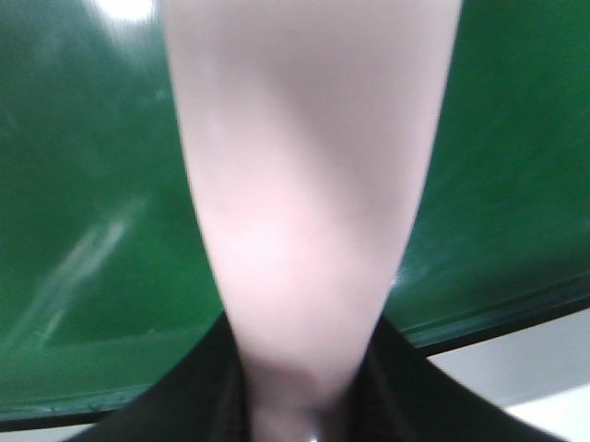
the surface at (170,81) observed depth: 16 cm
depth at the surface at (134,304): 20 cm
closest between the surface at (410,223) and the surface at (544,411): the surface at (410,223)
the surface at (208,276) depth estimate: 19 cm
